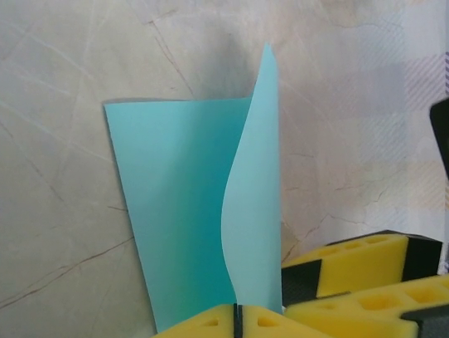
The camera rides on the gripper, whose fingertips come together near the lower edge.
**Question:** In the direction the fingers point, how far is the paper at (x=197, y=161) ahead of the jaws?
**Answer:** Approximately 3.8 cm.

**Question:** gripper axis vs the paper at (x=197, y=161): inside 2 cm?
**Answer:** no

